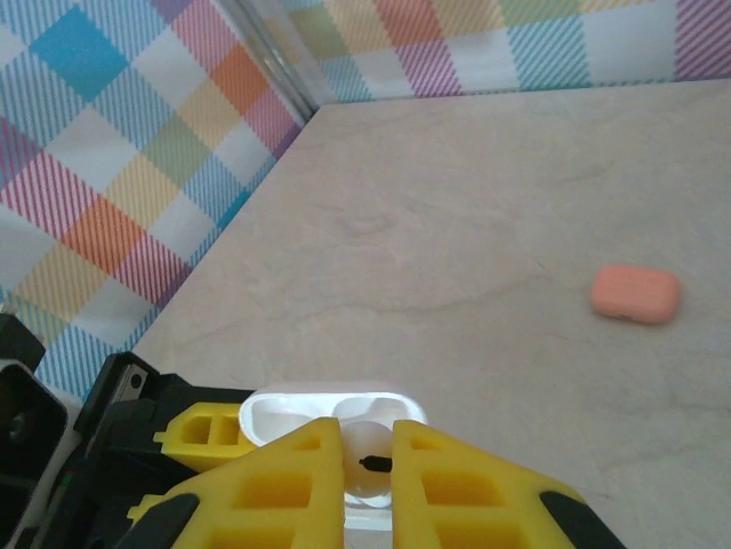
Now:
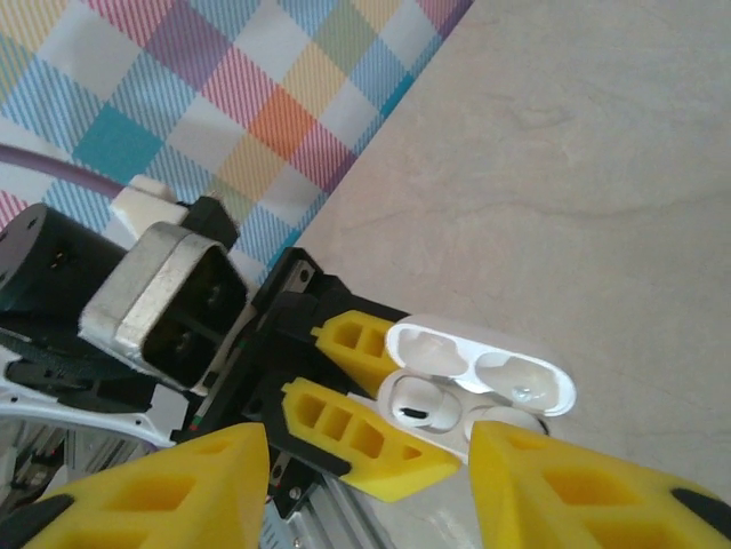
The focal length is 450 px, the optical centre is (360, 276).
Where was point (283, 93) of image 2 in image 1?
[106, 203]
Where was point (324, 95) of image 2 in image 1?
[155, 206]
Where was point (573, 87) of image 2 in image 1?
[393, 199]
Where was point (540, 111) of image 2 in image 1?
[367, 219]
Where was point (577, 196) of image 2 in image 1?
[407, 293]
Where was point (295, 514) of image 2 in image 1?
out of view
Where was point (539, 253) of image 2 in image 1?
[379, 351]
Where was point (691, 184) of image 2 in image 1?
[497, 277]
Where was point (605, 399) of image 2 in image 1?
hidden
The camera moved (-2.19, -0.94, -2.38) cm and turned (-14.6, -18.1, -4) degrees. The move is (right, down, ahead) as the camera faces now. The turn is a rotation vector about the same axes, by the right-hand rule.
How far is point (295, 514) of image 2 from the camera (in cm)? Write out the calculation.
Match in image 1: out of view, so can't triangulate
Depth ≈ 51.4 cm
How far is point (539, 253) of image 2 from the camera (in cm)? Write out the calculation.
Match in image 1: (379, 351)
Lens distortion: small
Without the rotation = (379, 351) rotated by (14.6, 18.1, 4) degrees = (526, 242)
Disparity in x = 526 - 539 = -13 px
Pixels from centre = 526 - 360 = 166 px
Depth = (focal length × move right - pixels from centre × move ahead) / disparity = (450 × (-2.19) - 166 × (-2.38)) / (-13) = (-985.5 - (-395.08)) / (-13) = -590.42 / (-13) = 45.4 cm
